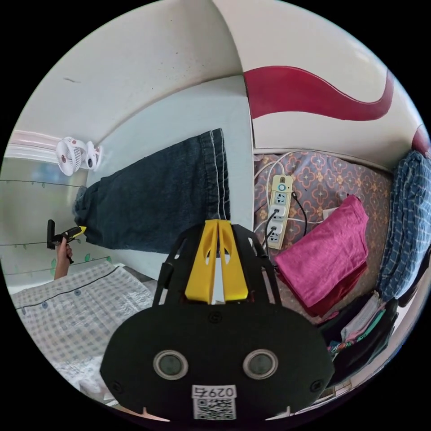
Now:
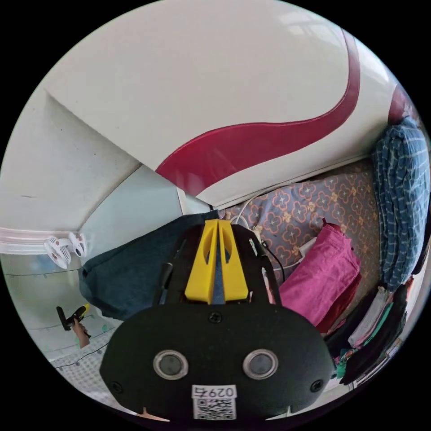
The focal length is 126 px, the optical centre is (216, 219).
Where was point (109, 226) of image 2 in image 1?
[146, 126]
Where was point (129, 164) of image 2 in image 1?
[198, 75]
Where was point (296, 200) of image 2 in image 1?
[329, 169]
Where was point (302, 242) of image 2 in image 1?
[327, 206]
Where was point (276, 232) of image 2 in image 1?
[307, 186]
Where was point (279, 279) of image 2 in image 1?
[300, 233]
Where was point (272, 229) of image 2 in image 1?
[304, 183]
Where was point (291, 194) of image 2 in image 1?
[326, 161]
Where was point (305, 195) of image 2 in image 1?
[337, 167]
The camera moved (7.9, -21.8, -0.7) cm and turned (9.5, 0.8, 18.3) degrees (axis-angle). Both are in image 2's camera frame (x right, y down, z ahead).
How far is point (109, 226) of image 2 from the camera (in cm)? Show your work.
Same point in image 1: (146, 126)
Lens distortion: too large to triangulate
Estimated depth ~ 41.5 cm
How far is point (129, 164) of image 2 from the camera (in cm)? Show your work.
Same point in image 1: (198, 75)
Lens distortion: too large to triangulate
Estimated depth ~ 33.9 cm
